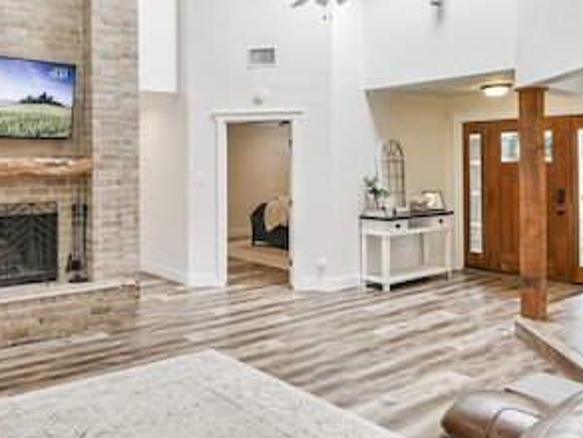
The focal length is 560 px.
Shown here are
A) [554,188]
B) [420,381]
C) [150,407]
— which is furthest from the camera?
[554,188]

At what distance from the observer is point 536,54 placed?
15.2 feet

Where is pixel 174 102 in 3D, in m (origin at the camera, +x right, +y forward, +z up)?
(-1.41, 6.39, 1.39)

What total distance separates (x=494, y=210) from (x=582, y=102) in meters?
1.59

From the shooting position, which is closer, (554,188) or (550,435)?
(550,435)

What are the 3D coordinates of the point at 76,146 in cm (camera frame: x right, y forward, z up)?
(-195, 475, 66)

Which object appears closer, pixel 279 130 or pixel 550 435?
pixel 550 435

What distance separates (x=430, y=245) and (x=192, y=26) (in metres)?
4.03

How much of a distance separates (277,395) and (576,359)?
80.1 inches

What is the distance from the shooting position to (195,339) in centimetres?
455

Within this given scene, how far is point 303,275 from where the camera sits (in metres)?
6.50

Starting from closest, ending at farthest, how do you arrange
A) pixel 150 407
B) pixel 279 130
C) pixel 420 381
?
pixel 150 407
pixel 420 381
pixel 279 130

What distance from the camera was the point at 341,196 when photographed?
660 cm

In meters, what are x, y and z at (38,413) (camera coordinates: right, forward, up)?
(-1.43, 3.05, -1.09)

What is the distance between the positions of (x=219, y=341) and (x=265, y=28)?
3609 mm

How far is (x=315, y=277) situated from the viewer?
652 centimetres

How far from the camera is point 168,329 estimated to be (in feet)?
15.7

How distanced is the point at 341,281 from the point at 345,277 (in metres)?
0.08

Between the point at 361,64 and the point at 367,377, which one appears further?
the point at 361,64

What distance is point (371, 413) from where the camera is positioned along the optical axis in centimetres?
345

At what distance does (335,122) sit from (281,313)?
2307mm

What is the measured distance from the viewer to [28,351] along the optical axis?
4.05m

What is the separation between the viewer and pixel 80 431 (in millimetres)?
2906
